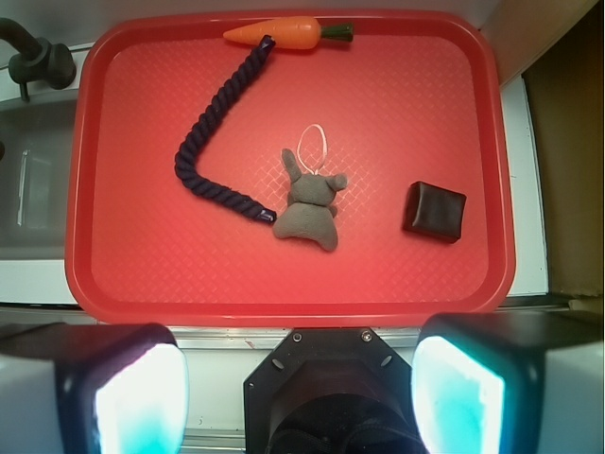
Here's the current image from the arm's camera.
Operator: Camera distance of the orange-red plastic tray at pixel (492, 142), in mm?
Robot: The orange-red plastic tray at pixel (492, 142) sits about 293mm away.
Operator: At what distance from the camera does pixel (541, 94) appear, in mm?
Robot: It's roughly 299mm from the lens.
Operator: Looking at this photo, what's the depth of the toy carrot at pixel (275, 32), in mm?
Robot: Its depth is about 298mm.
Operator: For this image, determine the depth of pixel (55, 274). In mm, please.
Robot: 301mm or so.
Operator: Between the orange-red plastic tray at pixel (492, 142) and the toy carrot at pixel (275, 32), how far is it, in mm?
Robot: It comes to 238mm.
